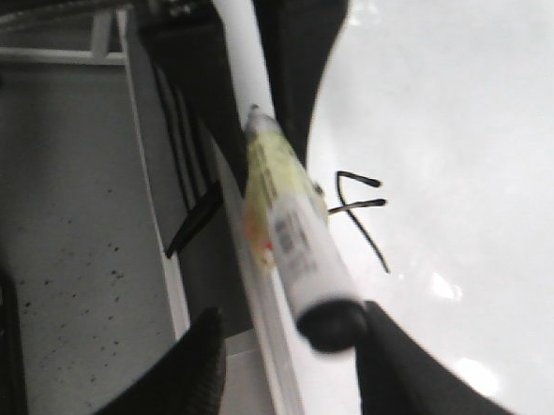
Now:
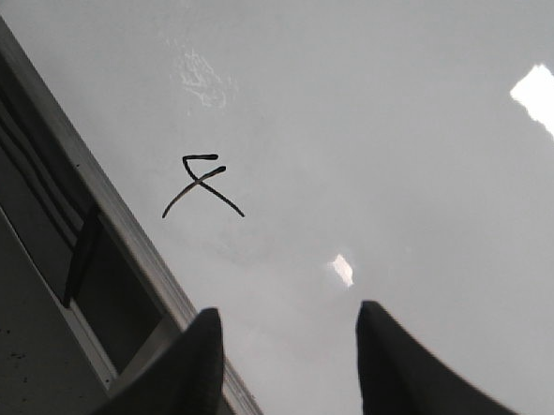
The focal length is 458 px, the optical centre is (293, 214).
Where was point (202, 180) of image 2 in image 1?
[351, 208]
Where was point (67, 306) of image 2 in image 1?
[169, 257]
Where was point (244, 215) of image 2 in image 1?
[388, 272]
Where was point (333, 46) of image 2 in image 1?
out of view
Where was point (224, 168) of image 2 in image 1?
[383, 202]
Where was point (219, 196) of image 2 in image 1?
[365, 236]
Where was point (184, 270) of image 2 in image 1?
hidden
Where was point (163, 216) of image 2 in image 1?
hidden
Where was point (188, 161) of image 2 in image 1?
[342, 179]
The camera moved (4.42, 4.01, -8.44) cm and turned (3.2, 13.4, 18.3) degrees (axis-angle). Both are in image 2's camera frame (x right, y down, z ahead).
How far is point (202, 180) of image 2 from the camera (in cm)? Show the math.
Same point in image 1: (351, 208)
Lens distortion: small
Without the rotation = (351, 208) rotated by (-3.2, -13.4, -18.3) degrees = (244, 232)
Shift in y = 232 - 180 = 52 px
Pixels from centre = 232 - 214 = 18 px
Depth = (focal length * move down - pixels from centre * move ahead) / shift = (458 * 4.01 - 18 * (-8.44)) / 52 = (1836.58 - (-151.92)) / 52 = 1988.5 / 52 = 38.2 cm
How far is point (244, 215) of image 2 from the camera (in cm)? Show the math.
Same point in image 1: (388, 272)
Lens distortion: small
Without the rotation = (388, 272) rotated by (-3.2, -13.4, -18.3) degrees = (299, 281)
Shift in y = 281 - 215 = 66 px
Pixels from centre = 281 - 214 = 67 px
Depth = (focal length * move down - pixels from centre * move ahead) / shift = (458 * 4.01 - 67 * (-8.44)) / 66 = (1836.58 - (-565.48)) / 66 = 2402.06 / 66 = 36.4 cm
